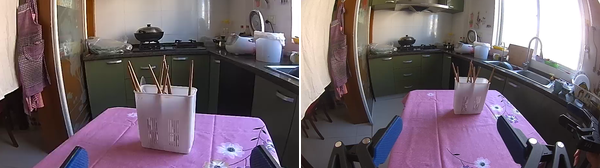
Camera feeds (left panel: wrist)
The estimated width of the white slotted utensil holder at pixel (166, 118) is 5.4 inches.
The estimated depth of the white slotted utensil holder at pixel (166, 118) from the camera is 18.1 inches.
